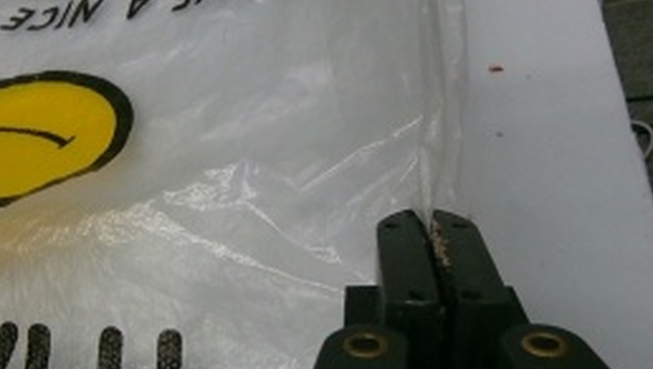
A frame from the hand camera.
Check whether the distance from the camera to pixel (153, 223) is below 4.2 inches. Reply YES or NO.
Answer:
NO
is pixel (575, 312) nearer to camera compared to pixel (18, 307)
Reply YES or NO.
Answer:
YES
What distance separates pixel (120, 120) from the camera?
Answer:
Roughly 7.5 inches
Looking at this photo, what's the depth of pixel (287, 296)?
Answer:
Roughly 5.0 inches
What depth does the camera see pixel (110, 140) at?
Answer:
Roughly 7.3 inches
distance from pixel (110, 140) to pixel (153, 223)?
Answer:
Roughly 1.7 inches
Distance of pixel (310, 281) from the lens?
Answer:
Roughly 5.1 inches
